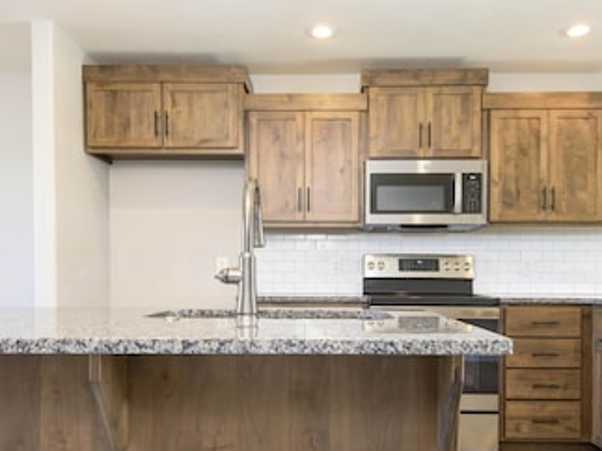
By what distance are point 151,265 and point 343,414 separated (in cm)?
285

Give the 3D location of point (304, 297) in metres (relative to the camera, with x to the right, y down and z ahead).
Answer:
(0.03, 0.48, 3.38)

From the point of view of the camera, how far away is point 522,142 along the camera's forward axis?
3.35 m

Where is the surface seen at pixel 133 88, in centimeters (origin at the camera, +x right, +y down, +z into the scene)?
(-103, -83, 341)

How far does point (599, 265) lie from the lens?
357 cm

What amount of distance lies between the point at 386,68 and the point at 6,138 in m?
2.69

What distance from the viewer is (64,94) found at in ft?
10.4

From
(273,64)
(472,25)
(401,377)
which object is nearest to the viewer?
(401,377)

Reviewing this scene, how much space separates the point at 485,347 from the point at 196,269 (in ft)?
9.79

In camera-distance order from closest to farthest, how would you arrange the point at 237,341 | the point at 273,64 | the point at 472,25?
the point at 237,341, the point at 472,25, the point at 273,64

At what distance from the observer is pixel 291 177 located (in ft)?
11.2

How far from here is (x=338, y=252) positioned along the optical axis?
146 inches

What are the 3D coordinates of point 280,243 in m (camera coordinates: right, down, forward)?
(-0.14, 0.14, 3.75)

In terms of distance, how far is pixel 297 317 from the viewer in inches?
61.9

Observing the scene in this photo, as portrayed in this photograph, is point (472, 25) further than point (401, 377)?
Yes

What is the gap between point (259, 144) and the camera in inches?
135

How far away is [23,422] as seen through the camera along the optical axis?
48.8 inches

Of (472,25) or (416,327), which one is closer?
(416,327)

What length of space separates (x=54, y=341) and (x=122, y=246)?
2.90 metres

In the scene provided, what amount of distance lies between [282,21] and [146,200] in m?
1.58

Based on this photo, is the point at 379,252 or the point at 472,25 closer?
the point at 472,25

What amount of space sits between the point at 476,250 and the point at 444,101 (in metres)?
1.05

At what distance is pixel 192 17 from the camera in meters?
3.00
